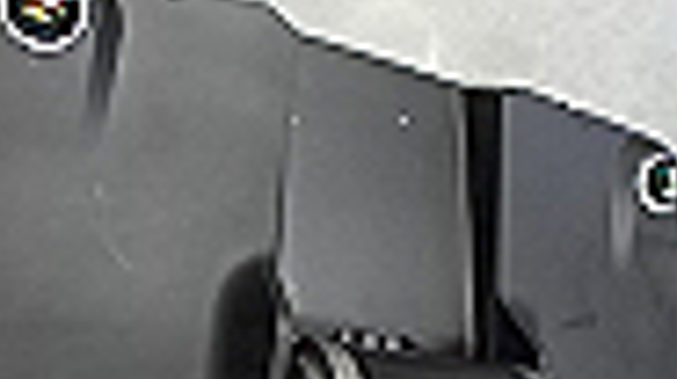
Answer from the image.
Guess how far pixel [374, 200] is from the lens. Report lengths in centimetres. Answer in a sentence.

The distance from the camera to pixel [374, 200] is 53.9 centimeters.

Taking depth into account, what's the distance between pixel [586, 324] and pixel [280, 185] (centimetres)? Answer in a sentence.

The straight-line distance between pixel [586, 324] and pixel [280, 185] is 29.5 centimeters.

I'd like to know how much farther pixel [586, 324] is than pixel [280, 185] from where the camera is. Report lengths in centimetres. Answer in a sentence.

Along the viewing axis, pixel [586, 324] lies beyond pixel [280, 185] by 10.2 centimeters.

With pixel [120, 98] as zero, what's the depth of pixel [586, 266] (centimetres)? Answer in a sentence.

Depth-wise, pixel [586, 266] exceeds pixel [120, 98] by 15.0 centimeters.

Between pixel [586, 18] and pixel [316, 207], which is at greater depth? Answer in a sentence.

Between pixel [586, 18] and pixel [316, 207], the object deeper in the scene is pixel [586, 18].

